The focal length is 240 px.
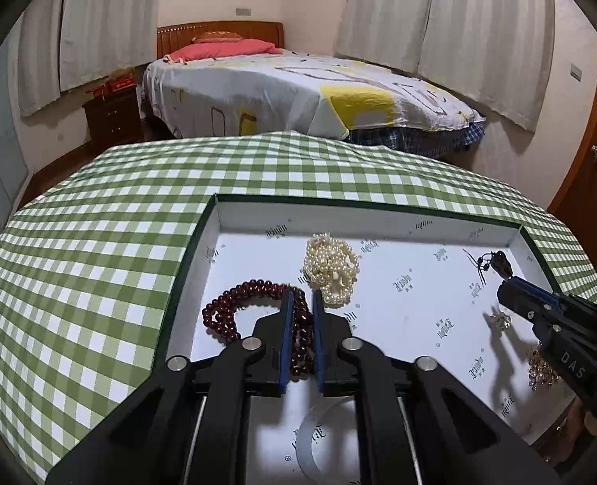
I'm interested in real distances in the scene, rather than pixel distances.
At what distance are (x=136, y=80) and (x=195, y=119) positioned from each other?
146.3cm

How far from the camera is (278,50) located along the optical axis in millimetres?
1617

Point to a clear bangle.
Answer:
(318,435)

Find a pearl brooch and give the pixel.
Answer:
(542, 370)

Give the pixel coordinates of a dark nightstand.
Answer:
(111, 111)

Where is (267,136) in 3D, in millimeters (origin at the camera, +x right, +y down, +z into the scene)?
(-48, -162, 341)

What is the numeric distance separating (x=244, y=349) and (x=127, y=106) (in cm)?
205.0

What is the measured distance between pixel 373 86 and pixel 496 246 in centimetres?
46.1

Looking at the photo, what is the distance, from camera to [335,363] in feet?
0.227

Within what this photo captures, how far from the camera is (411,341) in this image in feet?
0.450

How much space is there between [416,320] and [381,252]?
64 mm

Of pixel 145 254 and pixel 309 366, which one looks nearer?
pixel 309 366

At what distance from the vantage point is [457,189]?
270 mm

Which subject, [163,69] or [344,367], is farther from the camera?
[163,69]

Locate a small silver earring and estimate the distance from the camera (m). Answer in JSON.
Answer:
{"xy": [501, 321], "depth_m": 0.144}

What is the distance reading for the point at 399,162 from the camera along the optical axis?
1.202 feet

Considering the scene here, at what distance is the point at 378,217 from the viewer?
0.610 feet

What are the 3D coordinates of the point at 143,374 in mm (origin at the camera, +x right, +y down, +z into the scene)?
(-95, 80, 107)

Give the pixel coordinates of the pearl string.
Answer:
(332, 267)

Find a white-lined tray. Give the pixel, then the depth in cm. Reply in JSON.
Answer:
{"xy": [380, 226], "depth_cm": 19.2}

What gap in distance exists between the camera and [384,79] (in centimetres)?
77.6

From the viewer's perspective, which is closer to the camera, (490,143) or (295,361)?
(295,361)

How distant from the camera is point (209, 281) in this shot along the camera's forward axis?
6.22 inches
